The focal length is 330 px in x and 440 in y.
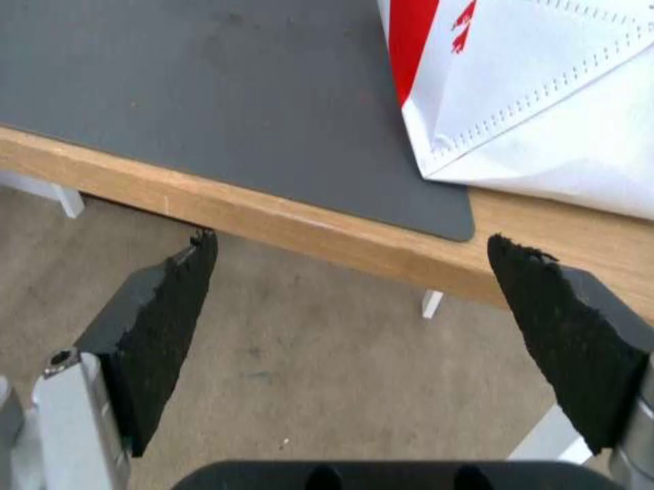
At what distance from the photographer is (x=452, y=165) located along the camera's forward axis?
218mm

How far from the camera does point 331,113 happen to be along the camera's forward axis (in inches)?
10.55

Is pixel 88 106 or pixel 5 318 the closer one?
pixel 88 106

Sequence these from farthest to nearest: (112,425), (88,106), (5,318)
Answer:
1. (5,318)
2. (88,106)
3. (112,425)

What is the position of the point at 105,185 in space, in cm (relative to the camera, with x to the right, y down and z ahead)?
(-14.8, -3.1, 21.5)

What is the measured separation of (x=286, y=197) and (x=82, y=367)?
151mm

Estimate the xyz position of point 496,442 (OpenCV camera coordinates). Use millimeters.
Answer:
(467, 412, 940)

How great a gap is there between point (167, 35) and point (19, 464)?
0.326m

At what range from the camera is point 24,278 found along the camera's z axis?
38.24 inches

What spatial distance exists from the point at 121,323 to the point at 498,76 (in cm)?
20.1

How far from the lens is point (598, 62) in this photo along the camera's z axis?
176 millimetres

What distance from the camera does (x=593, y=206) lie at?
22.3cm

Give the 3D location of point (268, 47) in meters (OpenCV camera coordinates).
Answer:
(-0.061, -0.144, 0.319)

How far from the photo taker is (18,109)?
230mm

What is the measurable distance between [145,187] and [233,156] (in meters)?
0.057

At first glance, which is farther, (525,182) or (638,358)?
(525,182)

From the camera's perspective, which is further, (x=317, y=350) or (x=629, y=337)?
(x=317, y=350)

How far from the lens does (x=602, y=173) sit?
0.205m

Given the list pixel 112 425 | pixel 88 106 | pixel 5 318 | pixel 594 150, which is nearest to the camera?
pixel 112 425

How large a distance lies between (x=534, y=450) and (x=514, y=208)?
0.988 ft

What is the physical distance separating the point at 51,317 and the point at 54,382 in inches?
44.47

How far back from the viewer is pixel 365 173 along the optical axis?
0.231 m

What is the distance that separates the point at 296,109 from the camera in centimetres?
26.7
